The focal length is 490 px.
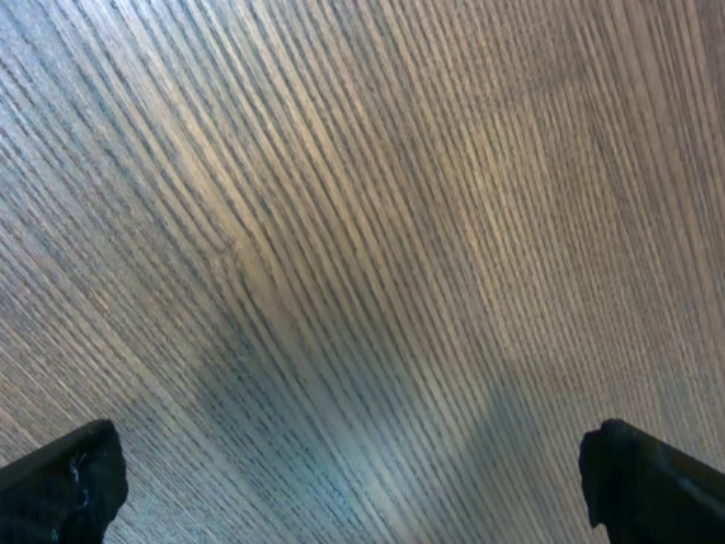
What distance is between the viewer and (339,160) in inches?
4.46

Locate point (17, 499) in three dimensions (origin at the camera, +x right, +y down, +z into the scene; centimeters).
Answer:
(-4.8, 3.1, 6.7)

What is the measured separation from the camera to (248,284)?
0.117 m

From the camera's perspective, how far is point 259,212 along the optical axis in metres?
0.113

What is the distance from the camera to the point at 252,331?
121mm

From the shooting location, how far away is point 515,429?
150 mm

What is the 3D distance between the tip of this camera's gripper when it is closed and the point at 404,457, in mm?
54

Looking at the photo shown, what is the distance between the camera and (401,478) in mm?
146

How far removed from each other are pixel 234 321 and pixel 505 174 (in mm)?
76

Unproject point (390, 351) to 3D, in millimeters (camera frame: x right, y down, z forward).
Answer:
(7, 21, 131)

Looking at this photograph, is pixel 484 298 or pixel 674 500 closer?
pixel 674 500

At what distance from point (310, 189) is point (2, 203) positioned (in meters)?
0.064

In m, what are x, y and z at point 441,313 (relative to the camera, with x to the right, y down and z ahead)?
(0.021, 0.011, 0.131)

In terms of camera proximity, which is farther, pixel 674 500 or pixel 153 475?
pixel 153 475

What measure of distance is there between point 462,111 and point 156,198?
0.239 ft

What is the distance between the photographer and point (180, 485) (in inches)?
5.11

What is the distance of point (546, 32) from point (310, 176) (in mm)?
65

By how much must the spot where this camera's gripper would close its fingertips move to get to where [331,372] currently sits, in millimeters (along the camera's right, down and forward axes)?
(-7, -7, 34)

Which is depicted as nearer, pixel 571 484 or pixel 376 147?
pixel 376 147

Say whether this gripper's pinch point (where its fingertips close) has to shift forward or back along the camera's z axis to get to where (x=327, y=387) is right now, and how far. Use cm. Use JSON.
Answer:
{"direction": "forward", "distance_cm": 3.5}

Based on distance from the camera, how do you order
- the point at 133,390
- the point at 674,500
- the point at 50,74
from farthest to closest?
the point at 133,390 → the point at 50,74 → the point at 674,500

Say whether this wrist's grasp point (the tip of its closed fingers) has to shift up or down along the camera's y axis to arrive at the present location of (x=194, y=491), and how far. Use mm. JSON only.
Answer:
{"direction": "down", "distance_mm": 25}

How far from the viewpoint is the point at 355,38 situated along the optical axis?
0.106 m

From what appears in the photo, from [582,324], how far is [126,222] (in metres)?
0.124

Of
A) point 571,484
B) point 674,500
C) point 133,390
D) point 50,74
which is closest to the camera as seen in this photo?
point 674,500

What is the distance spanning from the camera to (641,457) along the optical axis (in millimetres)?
80

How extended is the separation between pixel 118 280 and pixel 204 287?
0.062 ft
